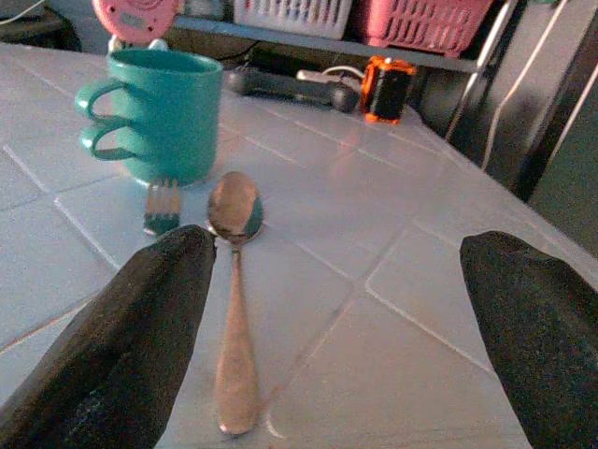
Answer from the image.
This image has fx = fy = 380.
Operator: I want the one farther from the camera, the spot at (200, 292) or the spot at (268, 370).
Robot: the spot at (268, 370)
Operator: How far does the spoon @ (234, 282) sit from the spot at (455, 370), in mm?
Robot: 129 mm
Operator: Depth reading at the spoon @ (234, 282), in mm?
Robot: 223 mm
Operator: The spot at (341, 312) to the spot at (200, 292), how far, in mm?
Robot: 141 mm
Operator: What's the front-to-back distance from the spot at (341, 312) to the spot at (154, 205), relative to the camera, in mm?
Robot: 54 mm
